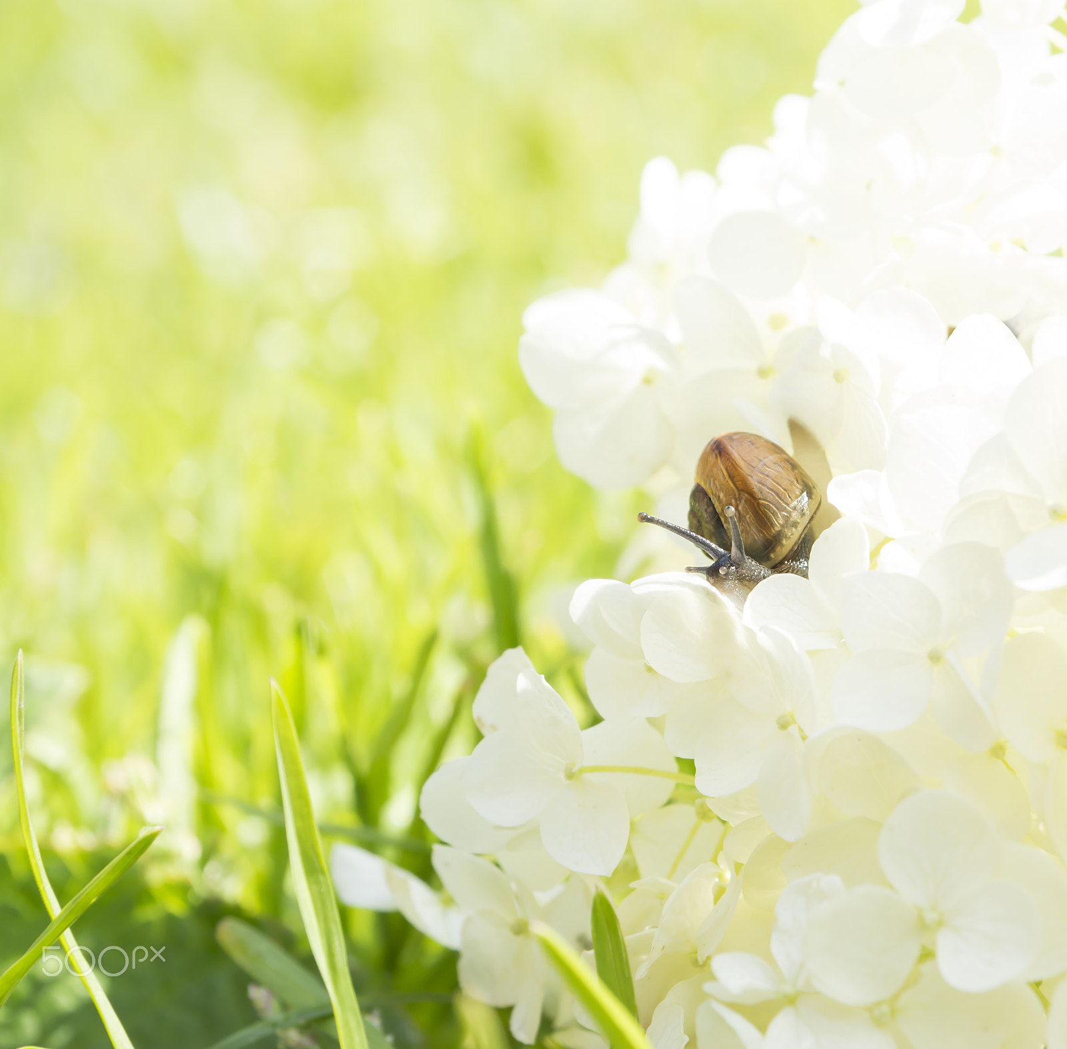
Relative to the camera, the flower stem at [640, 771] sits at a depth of 8.0 in.
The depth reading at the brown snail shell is 8.0 in.
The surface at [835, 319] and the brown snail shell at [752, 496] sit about 1.0 in from each other.
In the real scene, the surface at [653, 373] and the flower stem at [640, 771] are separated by 2.6 in, point to point.
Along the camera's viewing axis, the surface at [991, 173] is 8.9 in out.
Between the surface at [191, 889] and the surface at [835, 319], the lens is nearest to the surface at [835, 319].
